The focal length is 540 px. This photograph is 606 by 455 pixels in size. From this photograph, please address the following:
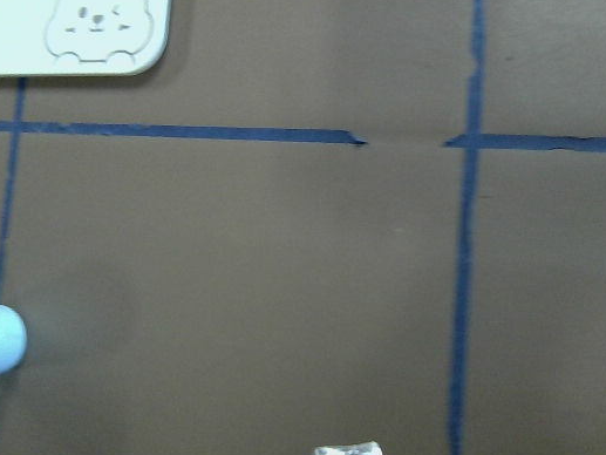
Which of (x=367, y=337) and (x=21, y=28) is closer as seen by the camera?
(x=367, y=337)

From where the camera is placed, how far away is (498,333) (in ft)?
1.16

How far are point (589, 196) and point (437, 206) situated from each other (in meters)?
0.09

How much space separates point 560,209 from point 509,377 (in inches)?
4.43

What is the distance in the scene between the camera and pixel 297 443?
38.8 centimetres

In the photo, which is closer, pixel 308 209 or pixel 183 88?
pixel 308 209

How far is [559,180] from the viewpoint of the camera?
1.145ft

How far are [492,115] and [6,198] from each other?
415 mm

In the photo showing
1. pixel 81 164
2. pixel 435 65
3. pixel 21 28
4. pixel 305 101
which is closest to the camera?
pixel 435 65

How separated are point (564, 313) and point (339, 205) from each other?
163mm

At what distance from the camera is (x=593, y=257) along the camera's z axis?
34.0cm

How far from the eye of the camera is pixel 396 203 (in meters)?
0.38

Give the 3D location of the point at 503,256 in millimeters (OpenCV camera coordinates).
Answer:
(131, 19, 356)

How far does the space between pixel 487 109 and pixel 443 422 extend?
21.1 centimetres

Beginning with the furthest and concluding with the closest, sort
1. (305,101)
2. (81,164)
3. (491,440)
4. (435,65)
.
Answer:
(81,164) > (305,101) > (435,65) > (491,440)

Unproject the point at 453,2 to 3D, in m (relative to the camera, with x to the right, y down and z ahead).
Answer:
(0.106, -0.158, 0.379)

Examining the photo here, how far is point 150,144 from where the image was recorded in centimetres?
44.4

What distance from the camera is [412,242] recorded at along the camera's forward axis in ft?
1.23

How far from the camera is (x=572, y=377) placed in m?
0.34

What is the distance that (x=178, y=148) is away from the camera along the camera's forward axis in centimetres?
43.6

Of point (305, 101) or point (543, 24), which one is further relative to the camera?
point (305, 101)

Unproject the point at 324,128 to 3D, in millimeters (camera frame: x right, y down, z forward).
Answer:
(16, -74, 400)

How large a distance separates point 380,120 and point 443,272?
0.12m
